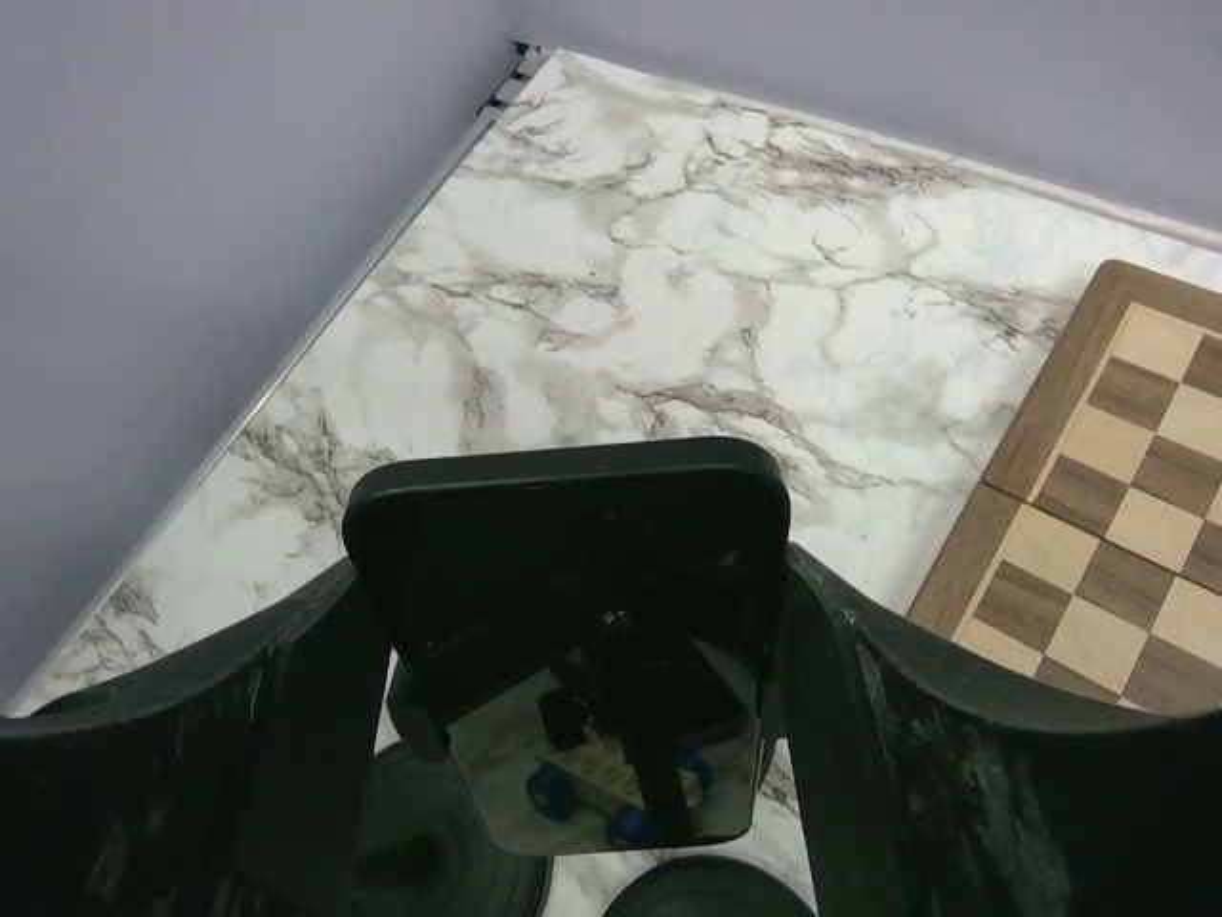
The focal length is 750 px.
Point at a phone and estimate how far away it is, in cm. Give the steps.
Position in the image: (575, 602)
Edges: (401, 664), (774, 636)
Size in pixels = √((774 − 401)² + (664 − 636)²) = 374 px
Physical size ≈ 7.0 cm
Distance = focal length × physical size ÷ size in pixels = 750 × 7.0 ÷ 374 = 14.0 cm
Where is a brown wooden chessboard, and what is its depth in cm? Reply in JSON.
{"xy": [1075, 574], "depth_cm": 32.1}
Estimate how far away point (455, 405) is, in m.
0.450
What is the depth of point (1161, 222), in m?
0.406
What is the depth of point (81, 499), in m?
0.450
